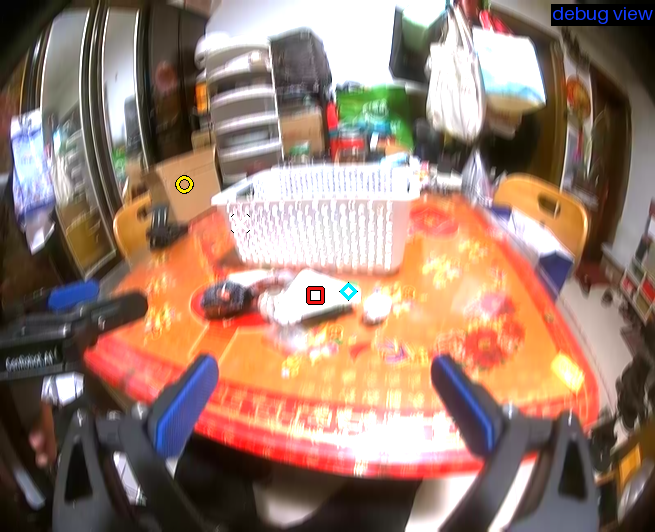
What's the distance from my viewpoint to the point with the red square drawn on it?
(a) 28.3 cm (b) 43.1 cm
a
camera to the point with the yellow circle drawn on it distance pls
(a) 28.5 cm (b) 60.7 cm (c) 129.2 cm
b
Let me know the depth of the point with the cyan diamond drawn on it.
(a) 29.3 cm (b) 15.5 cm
a
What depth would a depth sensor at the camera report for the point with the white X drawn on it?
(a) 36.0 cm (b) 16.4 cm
a
